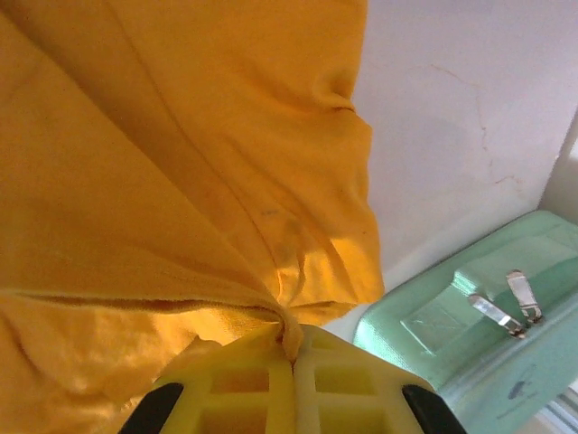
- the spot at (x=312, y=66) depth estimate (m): 0.155
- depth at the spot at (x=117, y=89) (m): 0.126
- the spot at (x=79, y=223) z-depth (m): 0.109
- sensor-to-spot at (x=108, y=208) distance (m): 0.114
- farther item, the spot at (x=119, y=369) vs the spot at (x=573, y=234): spot at (x=573, y=234)
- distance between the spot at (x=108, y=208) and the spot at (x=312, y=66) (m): 0.102
